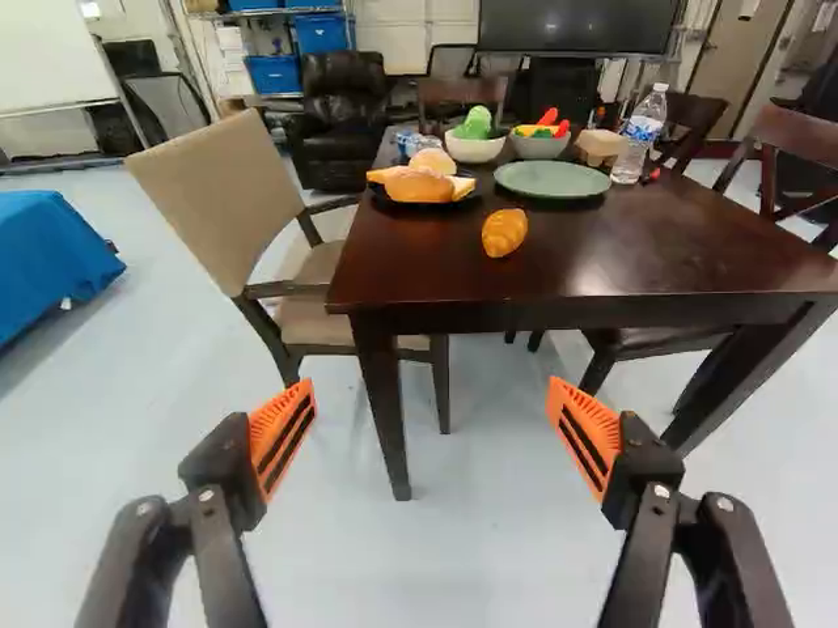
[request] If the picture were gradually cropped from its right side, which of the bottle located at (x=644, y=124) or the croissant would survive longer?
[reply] The croissant.
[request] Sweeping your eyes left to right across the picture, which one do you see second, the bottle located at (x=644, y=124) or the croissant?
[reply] The bottle.
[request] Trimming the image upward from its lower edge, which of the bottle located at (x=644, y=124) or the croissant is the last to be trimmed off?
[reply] The bottle.
